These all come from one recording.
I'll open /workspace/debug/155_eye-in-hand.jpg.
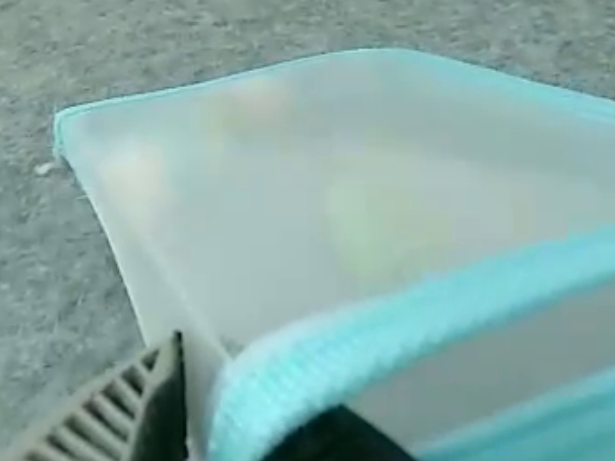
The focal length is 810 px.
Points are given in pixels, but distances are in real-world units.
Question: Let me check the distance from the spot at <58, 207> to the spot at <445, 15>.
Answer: around 0.172 m

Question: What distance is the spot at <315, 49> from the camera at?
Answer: around 0.327 m

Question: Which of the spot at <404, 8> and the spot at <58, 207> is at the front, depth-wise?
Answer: the spot at <58, 207>

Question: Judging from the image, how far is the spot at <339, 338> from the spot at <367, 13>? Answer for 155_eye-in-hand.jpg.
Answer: around 0.259 m

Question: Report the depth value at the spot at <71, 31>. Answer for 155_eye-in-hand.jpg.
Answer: around 0.356 m

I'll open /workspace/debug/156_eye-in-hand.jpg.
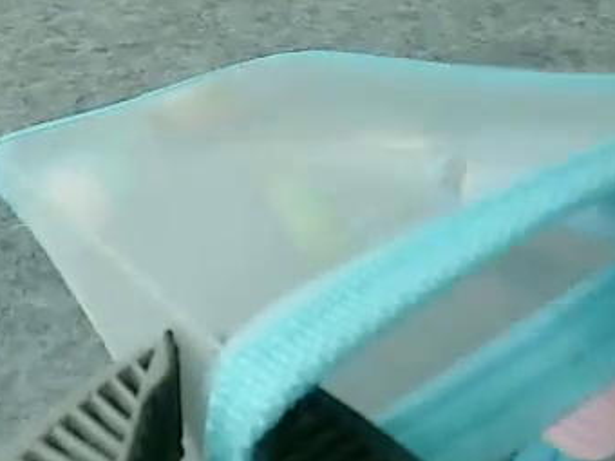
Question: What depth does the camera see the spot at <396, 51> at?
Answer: around 0.329 m

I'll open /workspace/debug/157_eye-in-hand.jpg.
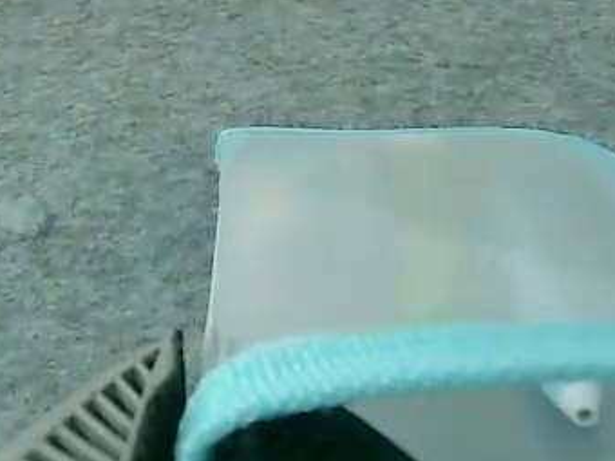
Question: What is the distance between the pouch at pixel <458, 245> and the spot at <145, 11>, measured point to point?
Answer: around 0.235 m

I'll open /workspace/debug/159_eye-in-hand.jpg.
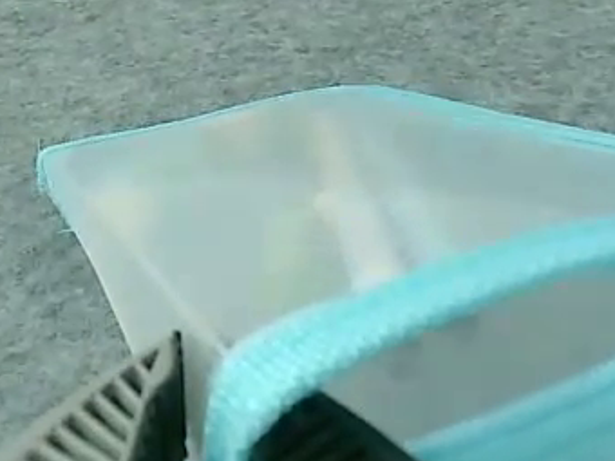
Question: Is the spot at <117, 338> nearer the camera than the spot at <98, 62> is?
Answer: yes

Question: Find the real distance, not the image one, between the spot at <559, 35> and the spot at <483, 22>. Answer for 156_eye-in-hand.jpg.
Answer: around 0.031 m

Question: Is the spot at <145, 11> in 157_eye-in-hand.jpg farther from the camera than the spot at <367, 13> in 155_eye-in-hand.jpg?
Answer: yes

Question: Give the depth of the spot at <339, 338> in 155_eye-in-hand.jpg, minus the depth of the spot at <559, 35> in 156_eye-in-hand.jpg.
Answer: -0.222 m

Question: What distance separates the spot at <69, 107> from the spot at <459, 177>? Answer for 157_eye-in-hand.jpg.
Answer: around 0.178 m

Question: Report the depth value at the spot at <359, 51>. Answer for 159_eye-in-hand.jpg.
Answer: around 0.350 m

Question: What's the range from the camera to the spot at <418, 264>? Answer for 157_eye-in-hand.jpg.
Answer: around 0.243 m

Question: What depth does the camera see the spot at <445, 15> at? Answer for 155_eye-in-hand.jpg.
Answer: around 0.335 m

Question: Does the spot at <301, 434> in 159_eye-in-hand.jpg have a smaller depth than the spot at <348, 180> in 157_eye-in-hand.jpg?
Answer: yes

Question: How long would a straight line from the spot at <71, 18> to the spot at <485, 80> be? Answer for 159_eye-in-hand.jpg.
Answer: around 0.199 m

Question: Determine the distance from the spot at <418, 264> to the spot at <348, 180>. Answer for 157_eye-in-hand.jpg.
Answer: around 0.049 m

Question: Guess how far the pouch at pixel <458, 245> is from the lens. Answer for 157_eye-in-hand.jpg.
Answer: around 0.249 m

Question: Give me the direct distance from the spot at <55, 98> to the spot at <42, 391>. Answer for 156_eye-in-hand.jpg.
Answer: around 0.139 m

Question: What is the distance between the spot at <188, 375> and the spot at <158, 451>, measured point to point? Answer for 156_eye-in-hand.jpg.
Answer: around 0.022 m

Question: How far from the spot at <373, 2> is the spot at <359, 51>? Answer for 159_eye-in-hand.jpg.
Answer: around 0.040 m

